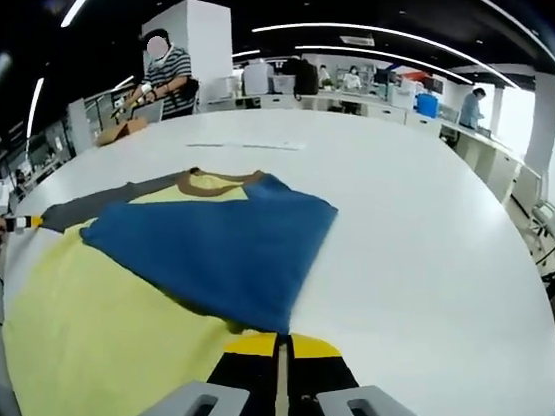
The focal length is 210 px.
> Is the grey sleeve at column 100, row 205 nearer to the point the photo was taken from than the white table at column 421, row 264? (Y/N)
N
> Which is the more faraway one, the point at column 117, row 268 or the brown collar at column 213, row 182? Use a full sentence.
For the point at column 117, row 268 versus the brown collar at column 213, row 182, the deeper object is the brown collar at column 213, row 182.
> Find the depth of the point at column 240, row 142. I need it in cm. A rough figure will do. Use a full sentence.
The point at column 240, row 142 has a depth from the camera of 46 cm.
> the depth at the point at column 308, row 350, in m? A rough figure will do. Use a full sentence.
The range from the camera to the point at column 308, row 350 is 0.08 m.
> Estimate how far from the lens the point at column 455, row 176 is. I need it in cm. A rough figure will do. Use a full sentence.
The camera sees the point at column 455, row 176 at a depth of 32 cm.
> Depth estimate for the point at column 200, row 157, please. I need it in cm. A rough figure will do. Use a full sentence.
The point at column 200, row 157 has a depth from the camera of 40 cm.
